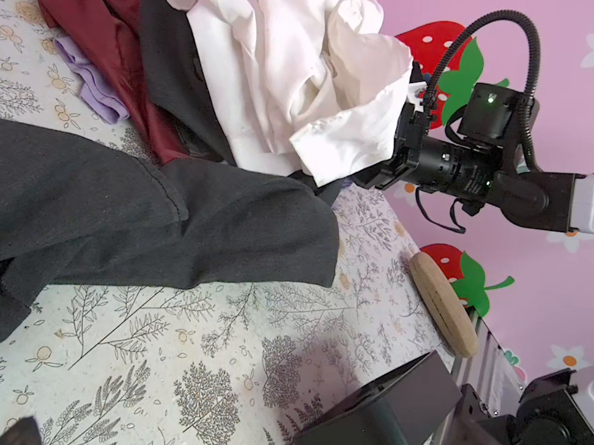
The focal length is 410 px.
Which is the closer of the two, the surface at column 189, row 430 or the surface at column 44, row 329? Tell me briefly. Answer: The nearer one is the surface at column 44, row 329.
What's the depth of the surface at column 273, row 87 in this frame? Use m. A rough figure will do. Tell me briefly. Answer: I'd estimate 0.36 m.
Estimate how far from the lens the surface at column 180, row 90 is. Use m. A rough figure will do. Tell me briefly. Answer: Maybe 0.37 m.
